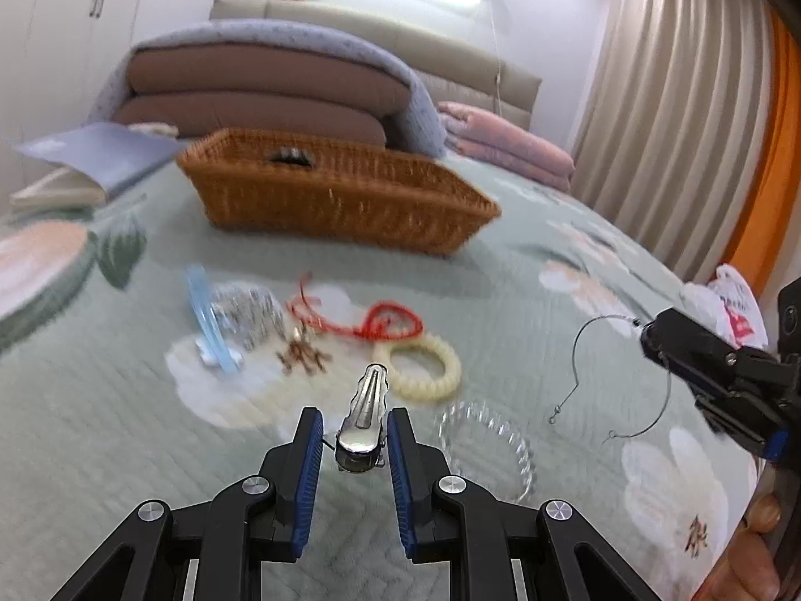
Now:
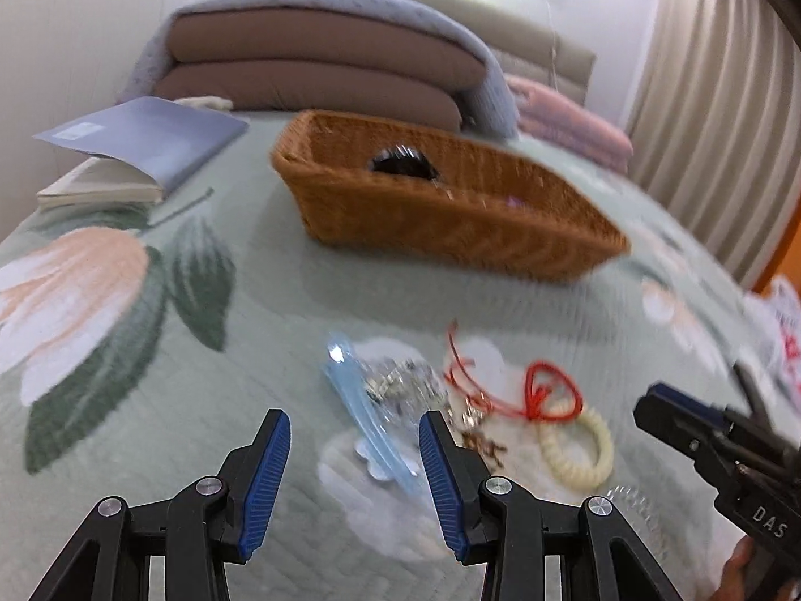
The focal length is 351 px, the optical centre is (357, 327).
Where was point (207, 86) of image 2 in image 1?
[157, 114]
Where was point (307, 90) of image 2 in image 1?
[244, 119]
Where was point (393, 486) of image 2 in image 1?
[217, 369]
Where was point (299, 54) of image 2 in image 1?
[239, 85]
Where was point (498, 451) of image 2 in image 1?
[322, 358]
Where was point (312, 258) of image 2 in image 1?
[206, 236]
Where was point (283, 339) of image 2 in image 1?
[167, 281]
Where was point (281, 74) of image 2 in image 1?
[222, 104]
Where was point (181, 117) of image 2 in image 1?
[131, 139]
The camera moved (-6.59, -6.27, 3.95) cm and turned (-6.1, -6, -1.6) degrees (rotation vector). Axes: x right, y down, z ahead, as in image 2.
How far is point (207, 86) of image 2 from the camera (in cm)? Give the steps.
Match in image 1: (157, 114)
Lens distortion: too large to triangulate
Depth by eye ≈ 48.6 cm
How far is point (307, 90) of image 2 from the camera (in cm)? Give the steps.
Match in image 1: (244, 119)
Lens distortion: too large to triangulate
Depth by eye ≈ 53.2 cm
